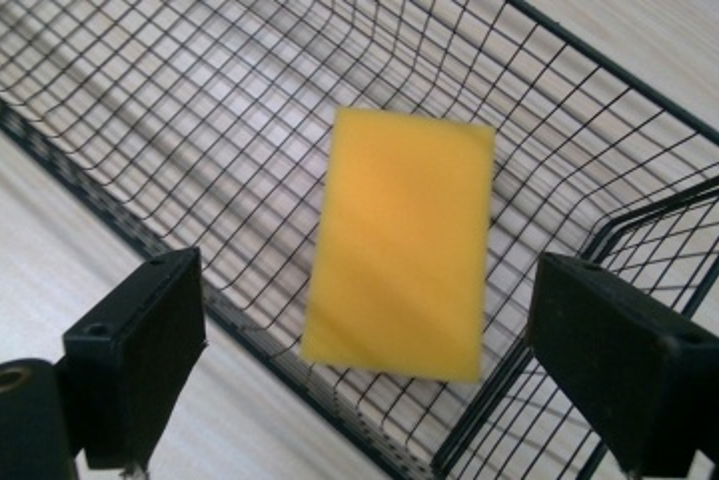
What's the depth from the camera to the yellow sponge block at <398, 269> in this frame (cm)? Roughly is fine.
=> 17cm
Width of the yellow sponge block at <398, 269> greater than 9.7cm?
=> No
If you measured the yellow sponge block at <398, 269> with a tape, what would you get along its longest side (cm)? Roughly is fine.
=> 10cm
